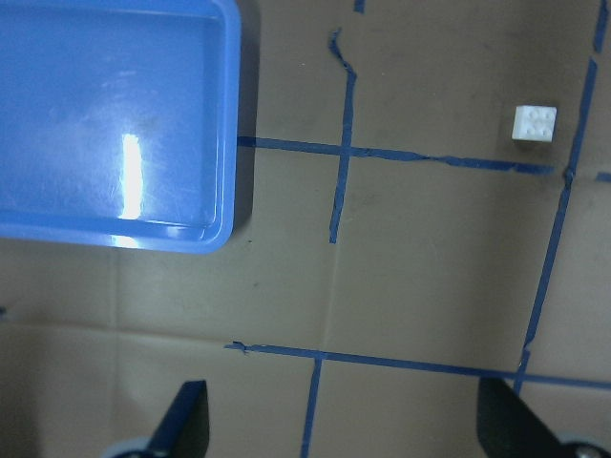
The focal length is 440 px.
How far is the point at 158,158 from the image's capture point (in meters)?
0.47

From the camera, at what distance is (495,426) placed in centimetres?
13.2

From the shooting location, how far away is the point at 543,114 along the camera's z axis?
0.43 meters

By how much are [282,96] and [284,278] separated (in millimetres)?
196

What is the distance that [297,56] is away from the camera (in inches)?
17.47

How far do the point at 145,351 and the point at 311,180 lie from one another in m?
0.28

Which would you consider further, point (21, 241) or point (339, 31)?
point (21, 241)

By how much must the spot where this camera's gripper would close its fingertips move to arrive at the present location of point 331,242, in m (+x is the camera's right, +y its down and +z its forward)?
(0.015, -0.042, 0.327)

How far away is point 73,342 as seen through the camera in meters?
0.53

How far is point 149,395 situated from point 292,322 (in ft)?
0.66

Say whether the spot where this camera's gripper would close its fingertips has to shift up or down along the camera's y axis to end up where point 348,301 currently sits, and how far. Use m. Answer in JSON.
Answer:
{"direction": "down", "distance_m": 0.025}

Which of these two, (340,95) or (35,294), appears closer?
(340,95)

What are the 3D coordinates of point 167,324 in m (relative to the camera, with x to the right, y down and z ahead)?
(-0.163, 0.112, 0.519)

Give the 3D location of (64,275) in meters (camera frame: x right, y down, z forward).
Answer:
(-0.279, 0.053, 0.509)

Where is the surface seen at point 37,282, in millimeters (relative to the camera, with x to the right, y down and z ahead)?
(-312, 62, 512)

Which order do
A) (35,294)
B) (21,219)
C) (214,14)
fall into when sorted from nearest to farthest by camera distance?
(214,14), (21,219), (35,294)

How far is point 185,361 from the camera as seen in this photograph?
0.53m

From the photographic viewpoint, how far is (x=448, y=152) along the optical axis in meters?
0.46

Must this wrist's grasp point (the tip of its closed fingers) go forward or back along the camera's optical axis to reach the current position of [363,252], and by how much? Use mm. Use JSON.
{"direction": "forward", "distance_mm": 329}

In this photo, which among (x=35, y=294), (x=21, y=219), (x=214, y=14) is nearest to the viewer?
(x=214, y=14)

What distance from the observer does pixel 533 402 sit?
1.726ft

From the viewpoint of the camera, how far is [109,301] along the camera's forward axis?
51.5 cm

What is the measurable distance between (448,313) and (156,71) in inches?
16.07

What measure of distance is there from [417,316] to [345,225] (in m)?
0.14

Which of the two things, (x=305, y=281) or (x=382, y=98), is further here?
(x=305, y=281)

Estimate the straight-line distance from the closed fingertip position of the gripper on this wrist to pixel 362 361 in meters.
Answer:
0.38

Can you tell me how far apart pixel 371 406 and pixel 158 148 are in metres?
0.39
